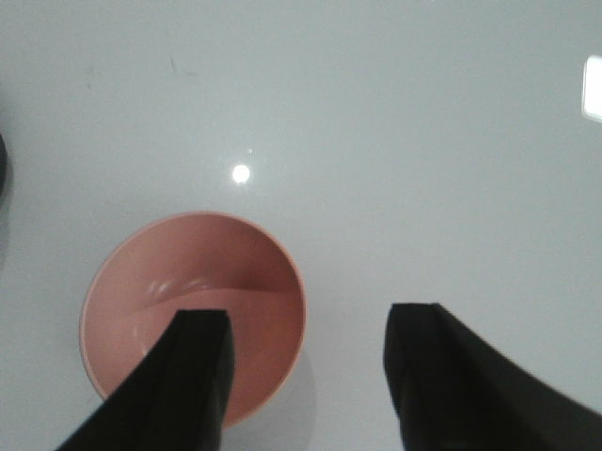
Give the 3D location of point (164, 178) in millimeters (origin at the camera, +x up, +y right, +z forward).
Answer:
(31, -112, 389)

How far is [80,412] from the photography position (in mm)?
308

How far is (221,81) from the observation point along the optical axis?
0.44m

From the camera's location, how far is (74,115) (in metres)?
0.41

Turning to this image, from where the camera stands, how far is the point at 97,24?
0.46m

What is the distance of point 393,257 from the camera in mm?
365

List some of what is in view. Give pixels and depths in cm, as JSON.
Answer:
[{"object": "empty pink bowl", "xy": [259, 329], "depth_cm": 32.0}]

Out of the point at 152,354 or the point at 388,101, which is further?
the point at 388,101

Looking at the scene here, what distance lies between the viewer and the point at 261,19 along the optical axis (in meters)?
0.47

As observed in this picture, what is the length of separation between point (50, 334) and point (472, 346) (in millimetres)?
324

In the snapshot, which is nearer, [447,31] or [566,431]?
[566,431]

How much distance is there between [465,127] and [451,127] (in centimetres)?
1.2

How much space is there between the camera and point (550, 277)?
36.3 cm

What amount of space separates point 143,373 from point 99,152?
354mm

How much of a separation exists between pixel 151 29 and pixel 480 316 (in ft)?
1.31

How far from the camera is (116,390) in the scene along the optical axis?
0.263 ft

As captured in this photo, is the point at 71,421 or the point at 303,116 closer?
the point at 71,421

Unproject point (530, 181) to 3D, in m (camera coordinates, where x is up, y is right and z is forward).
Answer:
(0.028, 0.201, 0.402)
